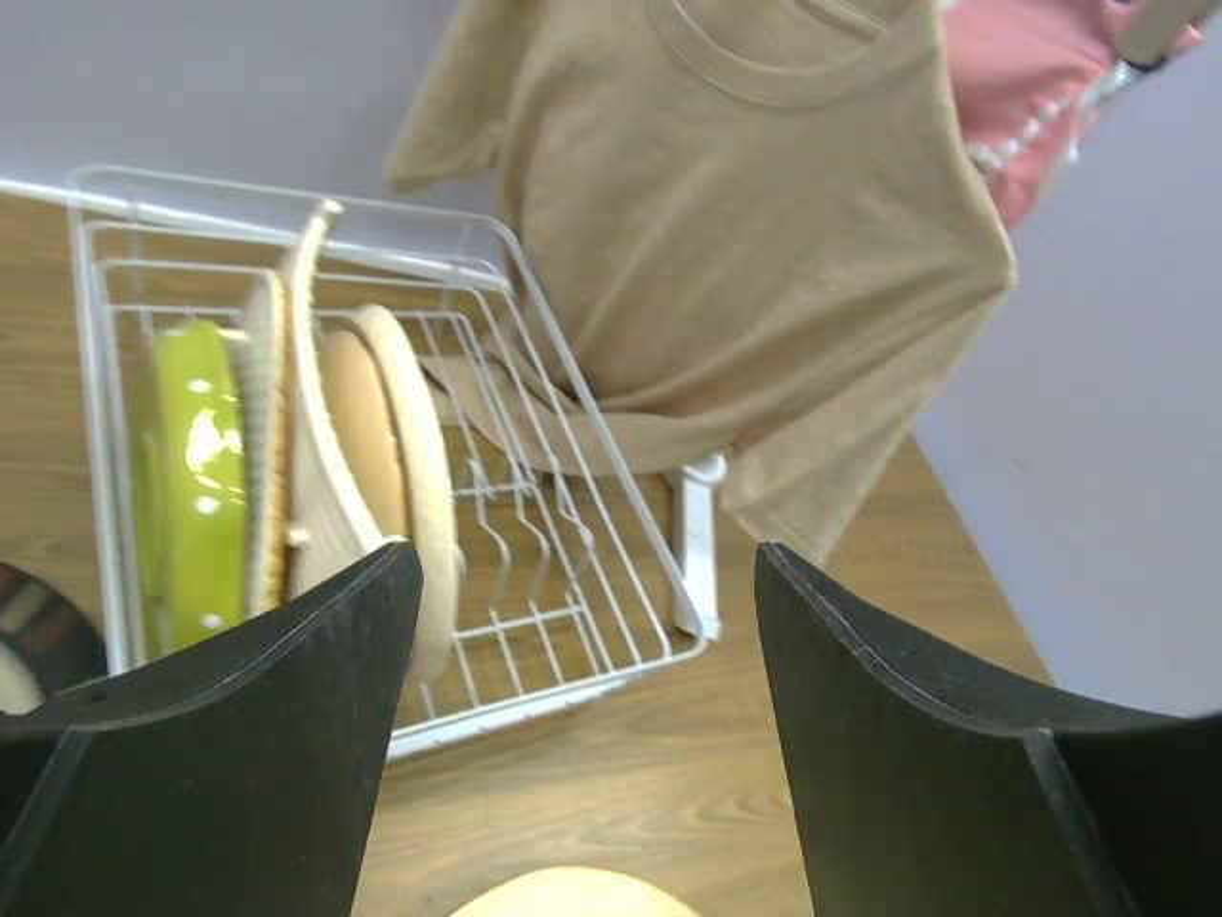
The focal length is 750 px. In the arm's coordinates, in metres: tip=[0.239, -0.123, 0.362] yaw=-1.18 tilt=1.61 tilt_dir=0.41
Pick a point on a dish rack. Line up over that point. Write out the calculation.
Dish rack: at (579, 602)
Where the gripper would land: (303, 913)
Gap right in the image ≈ 0.145 m
Gap up in the image ≈ 0.225 m
Image right, in the arm's axes = (cos(yaw), sin(yaw)) = (cos(-1.18), sin(-1.18)) = (0.381, -0.925)
Image up, in the arm's axes = (-sin(yaw), cos(yaw)) = (0.925, 0.381)
Move = gap right × image right + gap up × image up = 0.145 × (0.381, -0.925) + 0.225 × (0.925, 0.381) = (0.263, -0.048) m
Target = tip + move = (0.239, -0.123) + (0.263, -0.048) = (0.502, -0.171) m
Distance to move = √(0.263² + (-0.048)²) = 0.267 m
Lined up before the move (within 0.02 m)? 0.267 ≥ 0.02, so no
